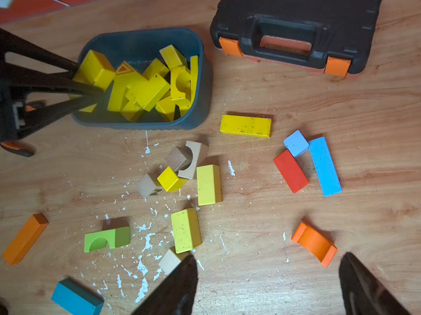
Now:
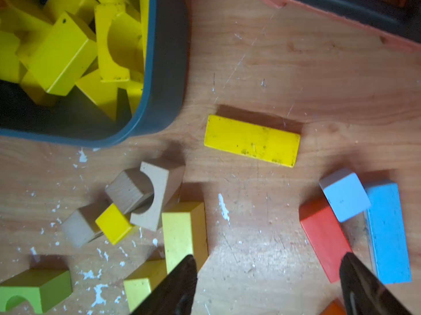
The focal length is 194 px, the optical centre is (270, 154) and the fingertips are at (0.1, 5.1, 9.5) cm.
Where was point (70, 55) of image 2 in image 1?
[157, 90]
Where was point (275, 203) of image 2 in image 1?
[261, 161]
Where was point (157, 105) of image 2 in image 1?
[197, 109]
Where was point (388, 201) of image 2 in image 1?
[320, 146]
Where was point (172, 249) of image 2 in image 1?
[202, 188]
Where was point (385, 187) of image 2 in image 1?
[318, 139]
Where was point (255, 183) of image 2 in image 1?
[249, 151]
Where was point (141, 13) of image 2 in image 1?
[191, 70]
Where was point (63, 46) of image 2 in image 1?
[154, 86]
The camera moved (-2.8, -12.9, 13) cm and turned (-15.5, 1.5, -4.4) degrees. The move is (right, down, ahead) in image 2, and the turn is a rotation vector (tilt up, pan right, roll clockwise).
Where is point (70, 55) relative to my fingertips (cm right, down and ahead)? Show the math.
Match in image 1: (157, 90)
Lens distortion: small
With the camera's turn undone = (157, 90) rotated by (15.5, -1.5, 4.4) degrees = (141, 12)
Disparity in x = 141 - 70 = 71 px
Pixels from centre = 141 - 270 = -129 px
Depth = (focal length * move right - pixels from centre * move ahead) / disparity = (194 * (-2.8) - (-129) * 13) / 71 = (-543.2 - (-1677)) / 71 = 1133.8 / 71 = 16.0 cm
Right of the camera ≈ -16.6 cm
Down from the camera ≈ -7.7 cm
Offset = (right, down, depth) - fingertips = (-16.6, -7.7, 16.0) - (0.1, 5.1, 9.5) = (-16.7, -12.8, 6.5) cm
Is that point where the fingertips would close? no
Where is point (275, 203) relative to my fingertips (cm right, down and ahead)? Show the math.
Match in image 1: (261, 161)
Lens distortion: small
With the camera's turn undone = (261, 161) rotated by (15.5, -1.5, 4.4) degrees = (257, 107)
Disparity in y = 107 - 203 = -96 px
Pixels from centre = 107 - 154 = -47 px
Depth = (focal length * move down - pixels from centre * move ahead) / disparity = (194 * (-12.9) - (-47) * 13) / (-96) = (-2502.6 - (-611)) / (-96) = -1891.6 / (-96) = 19.7 cm
Right of the camera ≈ 0.5 cm
Down from the camera ≈ 4.6 cm
Offset = (right, down, depth) - fingertips = (0.5, 4.6, 19.7) - (0.1, 5.1, 9.5) = (0.4, -0.5, 10.2) cm
Is that point where the fingertips would close? no
